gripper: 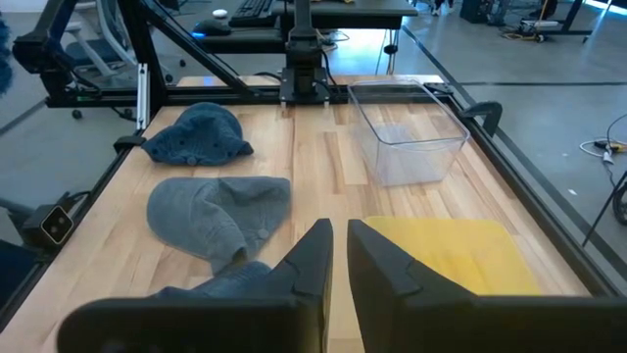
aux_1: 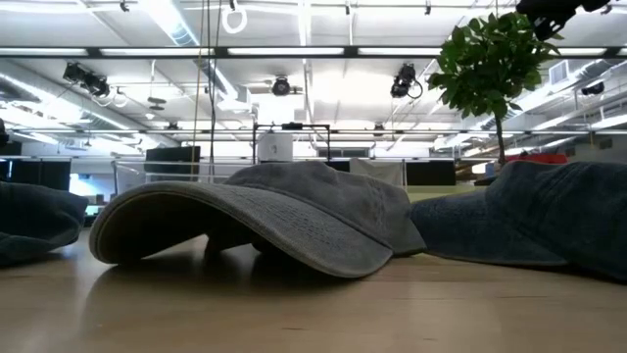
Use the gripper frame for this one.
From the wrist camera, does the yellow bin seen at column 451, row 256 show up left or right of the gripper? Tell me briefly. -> Pretty sure it's right.
